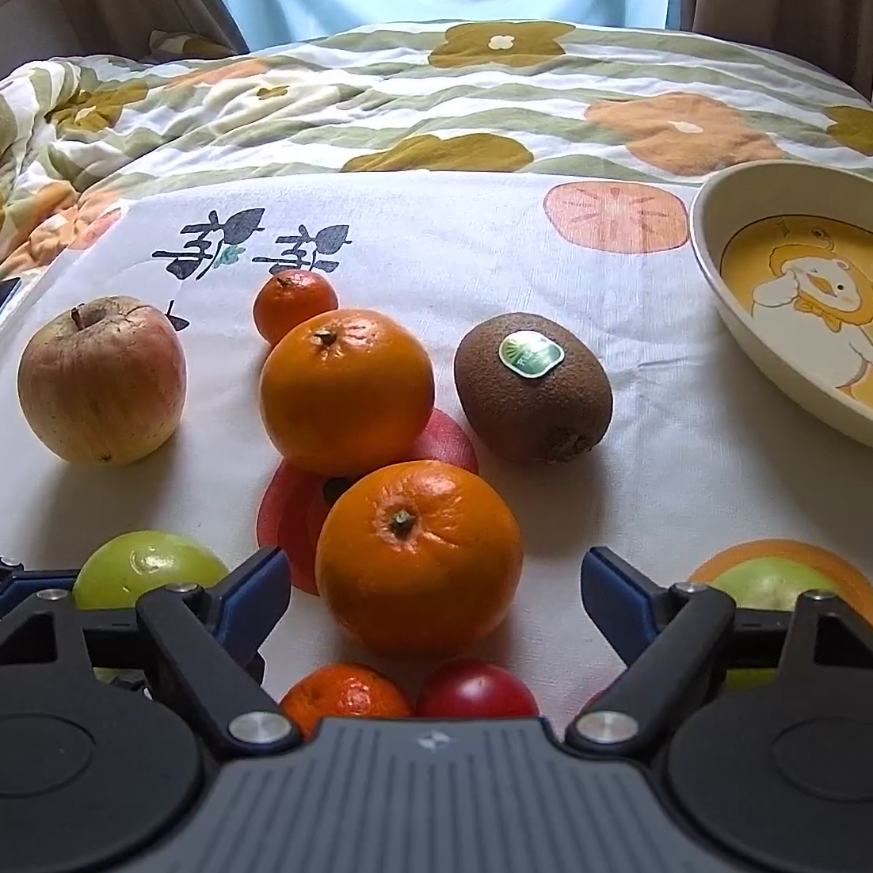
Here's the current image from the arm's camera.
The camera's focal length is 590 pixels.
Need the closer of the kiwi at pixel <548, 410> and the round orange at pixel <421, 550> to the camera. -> the round orange
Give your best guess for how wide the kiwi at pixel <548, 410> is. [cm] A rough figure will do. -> 5 cm
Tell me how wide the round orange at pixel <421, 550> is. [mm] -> 57 mm
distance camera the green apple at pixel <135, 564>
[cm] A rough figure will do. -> 15 cm
